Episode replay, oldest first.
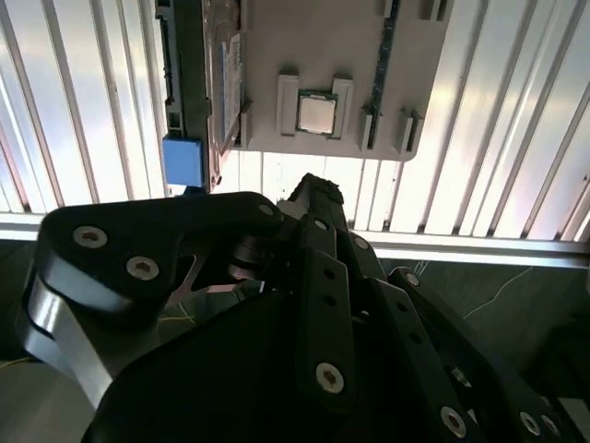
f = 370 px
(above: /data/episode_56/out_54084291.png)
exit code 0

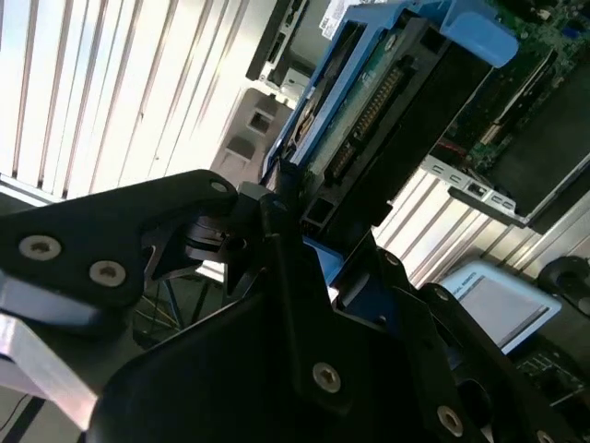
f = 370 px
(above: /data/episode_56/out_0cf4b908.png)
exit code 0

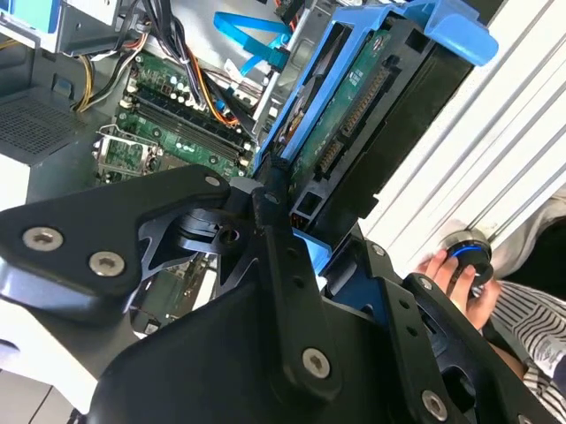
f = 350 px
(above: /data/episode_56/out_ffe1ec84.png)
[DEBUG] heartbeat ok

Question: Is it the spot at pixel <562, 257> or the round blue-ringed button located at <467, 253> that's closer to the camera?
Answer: round blue-ringed button located at <467, 253>

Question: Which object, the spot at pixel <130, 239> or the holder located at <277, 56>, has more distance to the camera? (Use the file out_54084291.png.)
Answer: holder located at <277, 56>

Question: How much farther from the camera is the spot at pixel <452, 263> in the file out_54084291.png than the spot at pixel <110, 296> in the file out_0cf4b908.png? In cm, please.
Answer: 143.0

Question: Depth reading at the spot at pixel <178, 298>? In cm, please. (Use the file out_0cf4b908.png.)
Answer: 178.6

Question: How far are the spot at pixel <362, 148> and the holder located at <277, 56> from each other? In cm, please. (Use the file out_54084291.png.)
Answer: 11.0

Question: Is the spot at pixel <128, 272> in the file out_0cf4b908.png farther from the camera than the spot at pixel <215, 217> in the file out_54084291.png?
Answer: no

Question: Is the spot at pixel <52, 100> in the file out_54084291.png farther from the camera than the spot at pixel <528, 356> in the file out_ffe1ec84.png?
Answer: no

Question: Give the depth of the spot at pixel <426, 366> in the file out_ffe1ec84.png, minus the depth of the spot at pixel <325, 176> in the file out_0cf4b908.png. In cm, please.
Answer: -4.6

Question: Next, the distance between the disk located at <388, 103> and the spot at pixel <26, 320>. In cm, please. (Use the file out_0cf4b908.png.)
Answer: 10.5

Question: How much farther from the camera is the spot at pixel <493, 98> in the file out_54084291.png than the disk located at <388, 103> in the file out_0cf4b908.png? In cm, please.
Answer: 22.4

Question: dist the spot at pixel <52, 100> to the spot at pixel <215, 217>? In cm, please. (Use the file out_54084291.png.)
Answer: 33.3

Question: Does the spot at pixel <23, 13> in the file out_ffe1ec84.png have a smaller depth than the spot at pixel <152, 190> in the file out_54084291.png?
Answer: yes

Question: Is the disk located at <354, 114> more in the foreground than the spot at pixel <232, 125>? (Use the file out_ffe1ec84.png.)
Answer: yes

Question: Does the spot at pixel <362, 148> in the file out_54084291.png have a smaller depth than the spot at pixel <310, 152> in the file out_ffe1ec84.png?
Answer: no

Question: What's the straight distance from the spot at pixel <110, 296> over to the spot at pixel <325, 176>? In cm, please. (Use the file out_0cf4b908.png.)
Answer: 7.8

